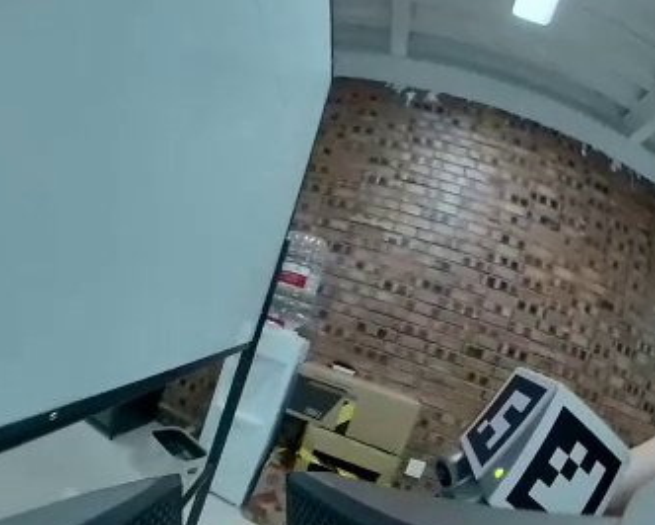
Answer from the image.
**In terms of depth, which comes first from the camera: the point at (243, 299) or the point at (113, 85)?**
The point at (113, 85).

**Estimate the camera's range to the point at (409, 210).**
Its depth is about 168.4 centimeters.

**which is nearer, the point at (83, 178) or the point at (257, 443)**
The point at (83, 178) is nearer the lens.

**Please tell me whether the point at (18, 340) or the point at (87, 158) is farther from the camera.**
Farther: the point at (87, 158)

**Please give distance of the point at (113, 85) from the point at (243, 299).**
About 48.3 centimeters apart.

